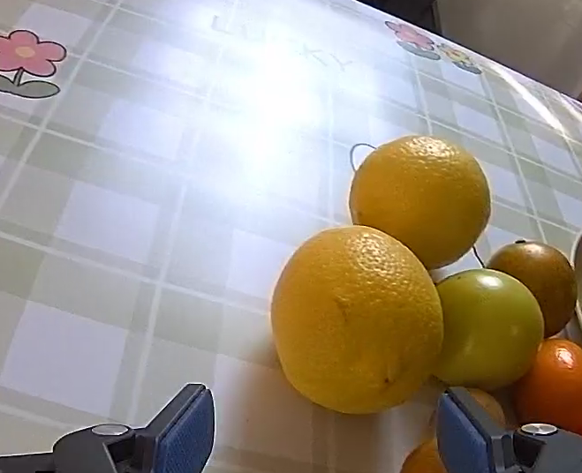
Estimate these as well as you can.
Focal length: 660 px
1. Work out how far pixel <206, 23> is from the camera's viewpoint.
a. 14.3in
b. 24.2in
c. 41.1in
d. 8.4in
a.
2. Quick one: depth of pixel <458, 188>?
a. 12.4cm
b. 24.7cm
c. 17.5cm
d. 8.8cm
b.
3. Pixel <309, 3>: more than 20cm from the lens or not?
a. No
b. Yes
b.
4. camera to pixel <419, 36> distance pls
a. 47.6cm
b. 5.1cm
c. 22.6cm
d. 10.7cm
a.
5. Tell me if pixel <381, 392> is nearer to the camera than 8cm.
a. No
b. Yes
a.
